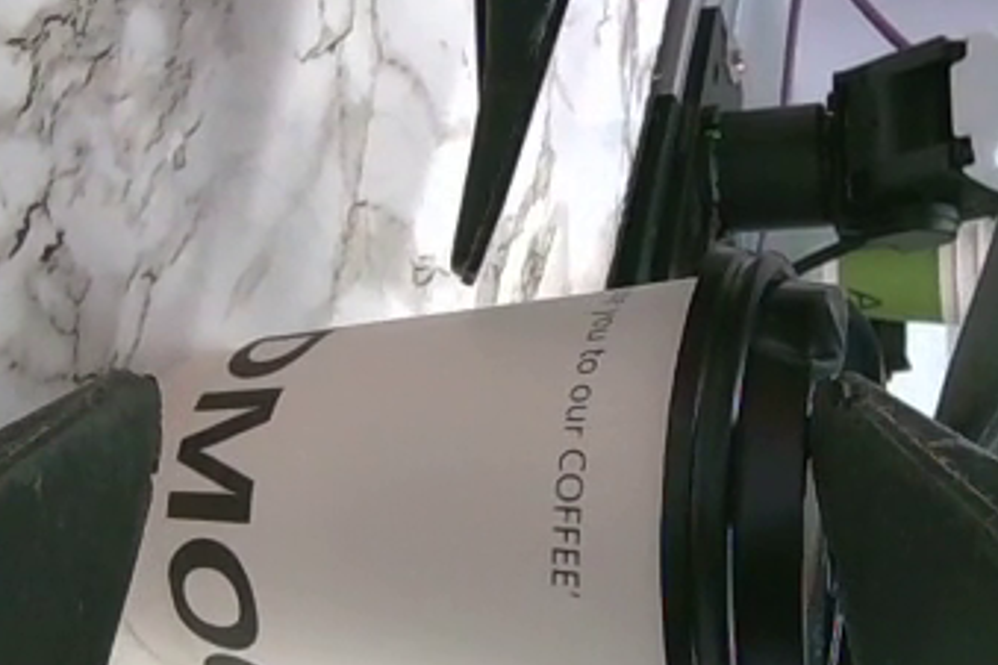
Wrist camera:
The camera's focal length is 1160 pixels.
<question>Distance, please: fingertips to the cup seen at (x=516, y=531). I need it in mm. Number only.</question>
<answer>23</answer>
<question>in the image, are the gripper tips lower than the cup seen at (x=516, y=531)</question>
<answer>no</answer>
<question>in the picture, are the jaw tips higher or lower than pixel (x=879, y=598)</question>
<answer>higher</answer>
